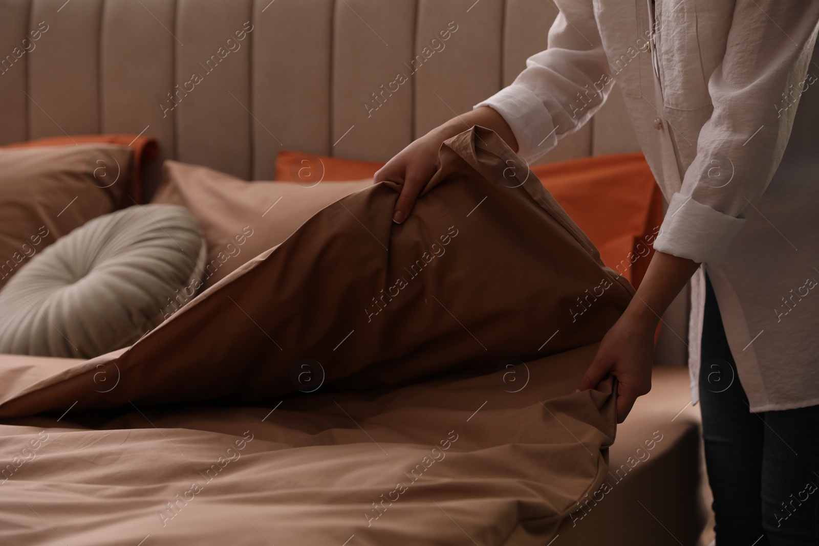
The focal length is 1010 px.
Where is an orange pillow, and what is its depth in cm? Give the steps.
Pixel: (571, 182)
Edges: (279, 156), (659, 215)
Size in pixels = √((659 - 279)² + (215 - 156)²) = 385 px
Actual size ≈ 65.0 cm
Depth = focal length × actual size / size in pixels = 1010 × 65.0 / 385 = 170.5 cm
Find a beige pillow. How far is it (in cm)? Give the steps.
Pixel: (243, 211)
Edges: (151, 201), (371, 183)
Size in pixels = √((371 - 151)² + (201 - 183)²) = 221 px
Actual size ≈ 38.6 cm
Depth = focal length × actual size / size in pixels = 1010 × 38.6 / 221 = 176.4 cm
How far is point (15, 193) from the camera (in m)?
1.911
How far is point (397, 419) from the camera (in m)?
1.120
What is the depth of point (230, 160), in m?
2.152
